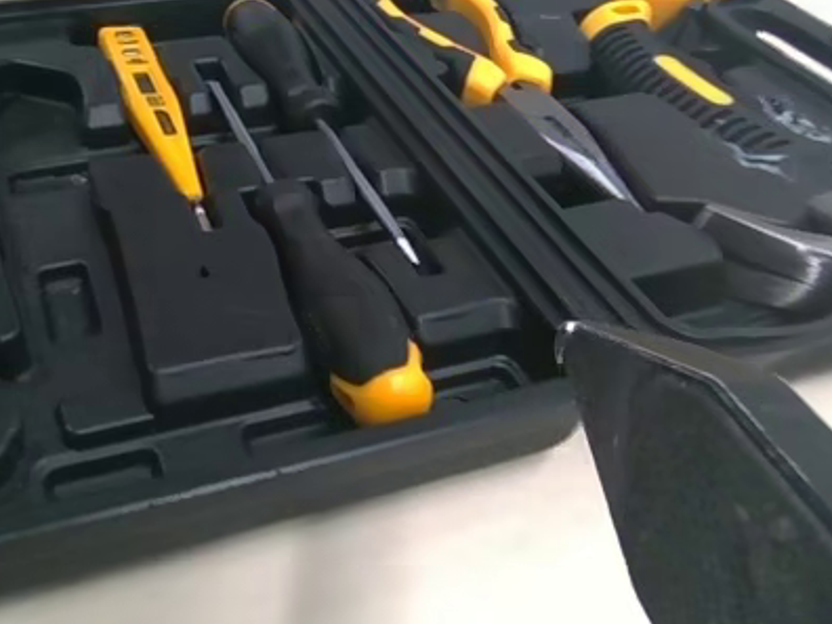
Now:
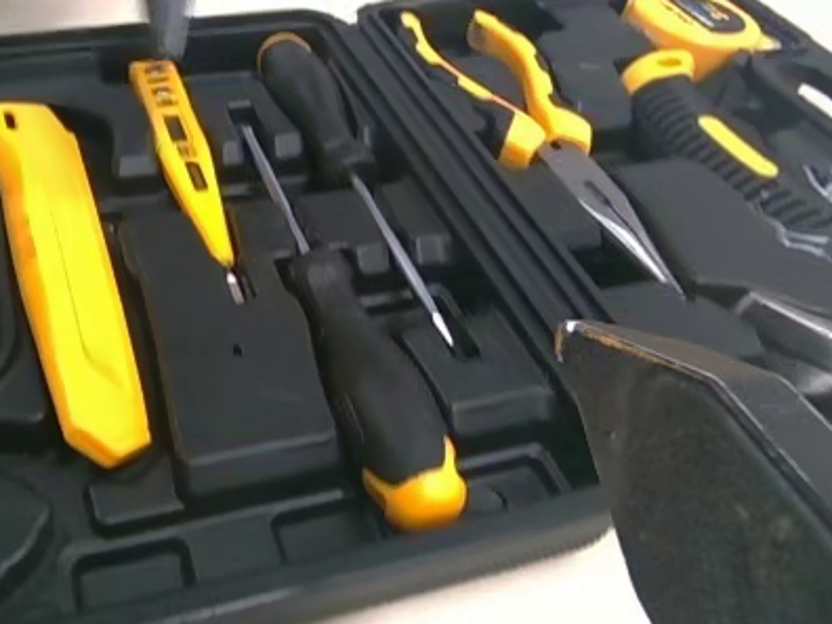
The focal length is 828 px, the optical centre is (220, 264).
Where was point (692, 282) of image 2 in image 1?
[652, 200]
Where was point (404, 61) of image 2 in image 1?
[367, 17]
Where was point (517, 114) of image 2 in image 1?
[478, 59]
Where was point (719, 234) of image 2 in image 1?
[677, 158]
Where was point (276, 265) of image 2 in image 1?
[242, 198]
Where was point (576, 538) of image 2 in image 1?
[542, 430]
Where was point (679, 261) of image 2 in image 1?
[639, 182]
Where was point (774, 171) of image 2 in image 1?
[729, 101]
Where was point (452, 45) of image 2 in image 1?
[414, 3]
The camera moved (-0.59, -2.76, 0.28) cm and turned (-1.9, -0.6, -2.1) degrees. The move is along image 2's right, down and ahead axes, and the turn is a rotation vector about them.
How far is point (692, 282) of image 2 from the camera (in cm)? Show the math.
In image 1: (652, 200)
Lens distortion: small
With the camera's turn undone = (652, 200) rotated by (1.9, 0.6, 2.1) degrees = (667, 188)
Disparity in y = 188 - 282 = -94 px
Pixels from centre = 188 - 264 = -76 px
Depth = (focal length * move down - pixels from centre * move ahead) / disparity = (828 * (-2.76) - (-76) * 0.28) / (-94) = (-2285.28 - (-21.28)) / (-94) = -2264 / (-94) = 24.1 cm
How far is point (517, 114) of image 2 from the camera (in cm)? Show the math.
In image 1: (478, 59)
Lens distortion: small
With the camera's turn undone = (478, 59) rotated by (1.9, 0.6, 2.1) degrees = (498, 39)
Disparity in y = 39 - 114 = -75 px
Pixels from centre = 39 - 264 = -225 px
Depth = (focal length * move down - pixels from centre * move ahead) / disparity = (828 * (-2.76) - (-225) * 0.28) / (-75) = (-2285.28 - (-63)) / (-75) = -2222.28 / (-75) = 29.6 cm
